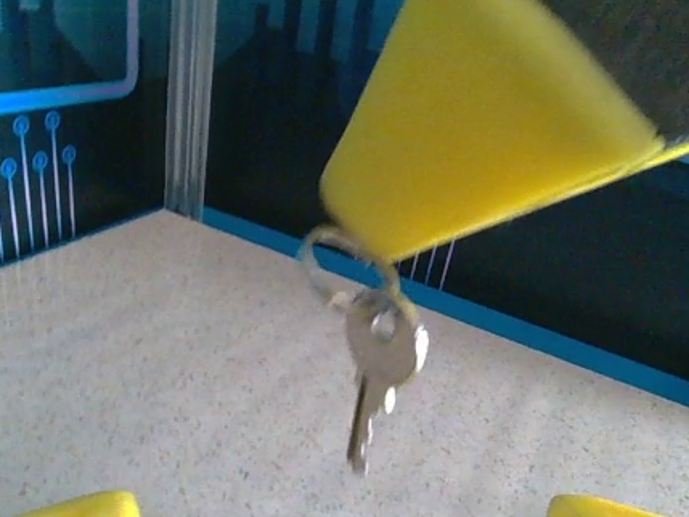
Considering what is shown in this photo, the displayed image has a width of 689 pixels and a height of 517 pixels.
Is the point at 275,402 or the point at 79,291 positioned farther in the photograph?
the point at 79,291

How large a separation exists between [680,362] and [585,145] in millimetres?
650

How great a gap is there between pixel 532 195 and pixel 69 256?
64.7 cm

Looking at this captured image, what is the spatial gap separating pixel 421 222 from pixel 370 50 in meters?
0.64

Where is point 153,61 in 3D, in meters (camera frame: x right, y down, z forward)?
(-0.224, -0.230, 0.741)

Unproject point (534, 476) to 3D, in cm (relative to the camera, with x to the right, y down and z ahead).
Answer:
(13.9, 16.0, 45.2)

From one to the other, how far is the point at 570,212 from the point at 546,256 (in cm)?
5.2

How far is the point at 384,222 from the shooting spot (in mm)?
86

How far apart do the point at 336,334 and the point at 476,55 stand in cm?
52.6

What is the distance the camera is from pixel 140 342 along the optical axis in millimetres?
525

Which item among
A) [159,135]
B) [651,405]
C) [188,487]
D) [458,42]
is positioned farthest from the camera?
[159,135]

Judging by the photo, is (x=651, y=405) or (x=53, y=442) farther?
(x=651, y=405)

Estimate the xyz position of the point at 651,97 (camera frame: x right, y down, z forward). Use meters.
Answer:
(0.033, -0.017, 0.069)

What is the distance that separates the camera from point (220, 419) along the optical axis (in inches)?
17.88

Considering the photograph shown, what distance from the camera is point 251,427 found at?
450 mm

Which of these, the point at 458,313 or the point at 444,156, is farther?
the point at 458,313

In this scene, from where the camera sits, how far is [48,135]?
0.64 meters

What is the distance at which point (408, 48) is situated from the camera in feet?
0.25

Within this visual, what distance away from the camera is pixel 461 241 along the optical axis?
2.288 ft

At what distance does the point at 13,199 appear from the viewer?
62.2 centimetres

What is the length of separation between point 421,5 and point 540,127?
1.9 centimetres

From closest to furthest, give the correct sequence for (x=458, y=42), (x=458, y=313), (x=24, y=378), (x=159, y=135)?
(x=458, y=42)
(x=24, y=378)
(x=458, y=313)
(x=159, y=135)

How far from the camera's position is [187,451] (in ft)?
1.37
